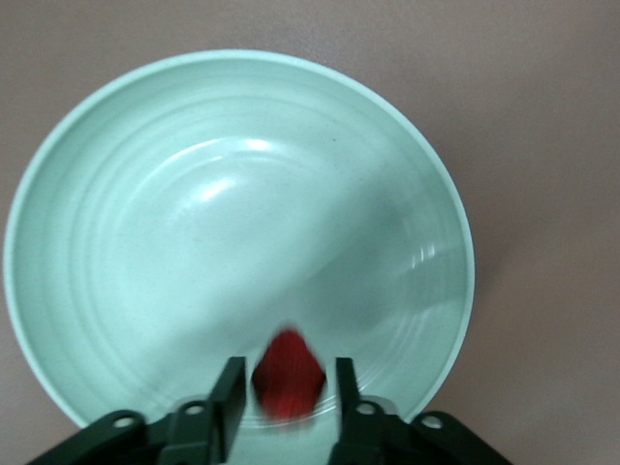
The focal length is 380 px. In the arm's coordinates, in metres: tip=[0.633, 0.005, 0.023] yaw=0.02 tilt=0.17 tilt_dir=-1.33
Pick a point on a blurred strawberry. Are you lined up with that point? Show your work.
Blurred strawberry: pixel (289, 377)
Where the gripper would land: (289, 378)
Gap right in the image ≈ 0.001 m
Gap up in the image ≈ 0.009 m
Image right, in the arm's axes = (cos(yaw), sin(yaw)) = (cos(0.02), sin(0.02)) = (1.000, 0.020)
Image up, in the arm's axes = (-sin(yaw), cos(yaw)) = (-0.020, 1.000)
Move = gap right · image right + gap up · image up = 0.001 · (1.000, 0.020) + 0.009 · (-0.020, 1.000) = (0.001, 0.009) m
New position = tip + move = (0.633, 0.005) + (0.001, 0.009) = (0.634, 0.014) m
Distance to move = √(0.001² + 0.009²) = 0.009 m
Lined up (within 0.02 m)? 0.009 < 0.02, so yes
